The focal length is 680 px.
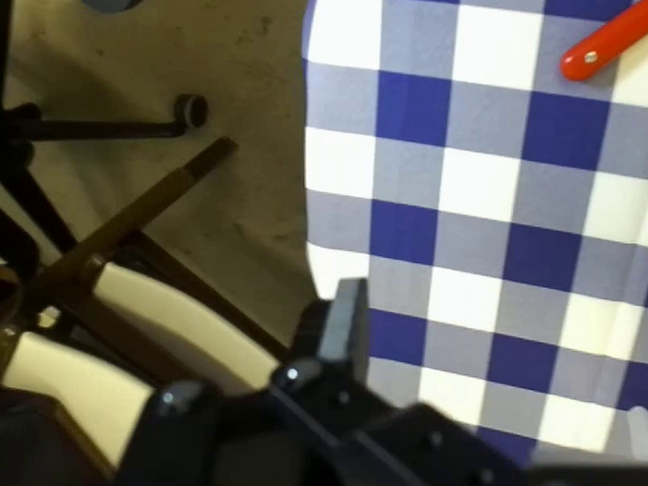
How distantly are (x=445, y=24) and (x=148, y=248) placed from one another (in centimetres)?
85.0

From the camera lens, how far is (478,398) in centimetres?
47.7

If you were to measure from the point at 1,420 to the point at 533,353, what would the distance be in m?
0.68

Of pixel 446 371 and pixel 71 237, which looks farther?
pixel 71 237

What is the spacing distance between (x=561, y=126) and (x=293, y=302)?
120.9 cm

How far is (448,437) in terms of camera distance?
9.2cm

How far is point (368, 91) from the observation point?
0.40m

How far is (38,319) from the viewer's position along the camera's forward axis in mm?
940

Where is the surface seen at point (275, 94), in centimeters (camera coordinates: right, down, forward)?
(-9.2, -28.7, 132.9)

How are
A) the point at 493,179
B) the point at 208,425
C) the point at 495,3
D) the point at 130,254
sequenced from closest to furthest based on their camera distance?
the point at 208,425
the point at 495,3
the point at 493,179
the point at 130,254

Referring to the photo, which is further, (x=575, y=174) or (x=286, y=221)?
(x=286, y=221)

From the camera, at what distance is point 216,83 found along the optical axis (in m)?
1.36

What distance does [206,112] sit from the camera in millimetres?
1394

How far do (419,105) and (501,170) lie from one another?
62 mm

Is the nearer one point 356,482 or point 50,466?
point 356,482

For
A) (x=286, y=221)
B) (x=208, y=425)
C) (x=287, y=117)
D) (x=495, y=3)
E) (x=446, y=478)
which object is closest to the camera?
(x=446, y=478)

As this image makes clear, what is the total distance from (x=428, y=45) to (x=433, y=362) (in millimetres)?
222

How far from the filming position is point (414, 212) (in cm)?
42.8

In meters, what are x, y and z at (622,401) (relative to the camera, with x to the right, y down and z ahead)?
(0.201, 0.108, 0.437)

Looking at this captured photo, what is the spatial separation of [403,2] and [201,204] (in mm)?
1169

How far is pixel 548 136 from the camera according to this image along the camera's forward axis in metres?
0.38

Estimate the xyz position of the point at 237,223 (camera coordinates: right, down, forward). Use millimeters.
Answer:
(-182, -43, 1494)

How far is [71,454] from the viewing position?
0.94 m
